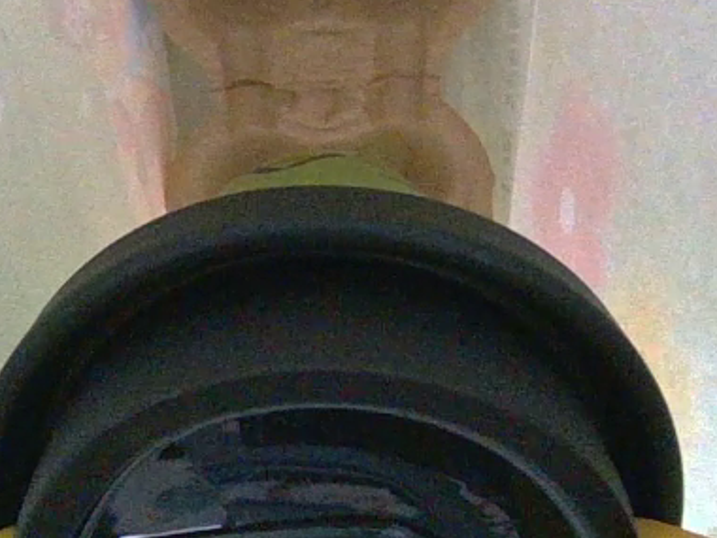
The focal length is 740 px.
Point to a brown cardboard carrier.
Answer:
(314, 21)

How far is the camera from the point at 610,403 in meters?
0.09

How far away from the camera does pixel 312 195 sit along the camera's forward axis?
79mm

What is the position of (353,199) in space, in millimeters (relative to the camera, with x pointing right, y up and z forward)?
(-1, 7, 78)

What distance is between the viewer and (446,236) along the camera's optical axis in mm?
76

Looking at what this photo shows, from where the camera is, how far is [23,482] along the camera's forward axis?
87 millimetres

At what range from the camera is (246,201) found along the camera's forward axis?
8.0 cm

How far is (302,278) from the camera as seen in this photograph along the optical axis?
0.251 ft

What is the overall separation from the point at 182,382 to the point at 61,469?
1.5cm

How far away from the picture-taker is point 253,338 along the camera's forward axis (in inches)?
2.72

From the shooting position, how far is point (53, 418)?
0.08 m

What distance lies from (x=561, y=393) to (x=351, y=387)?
0.03 meters

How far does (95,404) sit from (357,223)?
0.103ft

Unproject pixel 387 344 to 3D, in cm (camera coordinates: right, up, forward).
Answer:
(0.3, -0.7, 6.9)
